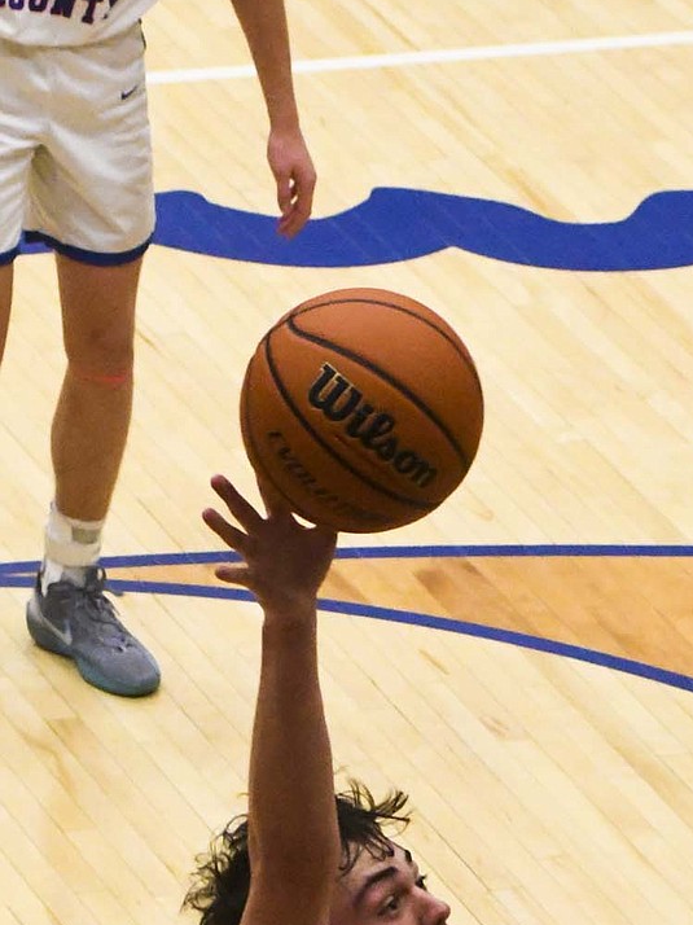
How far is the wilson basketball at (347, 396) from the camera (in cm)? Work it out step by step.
Opposite edges: (361, 288), (361, 534)
Physical size ≈ 30.3 cm
Size in pixels = 534 - 288 = 246 px
Focal length ≈ 6370 px
Depth = focal length * physical size / size in pixels = 6370 * 30.3 / 246 = 784.6 cm
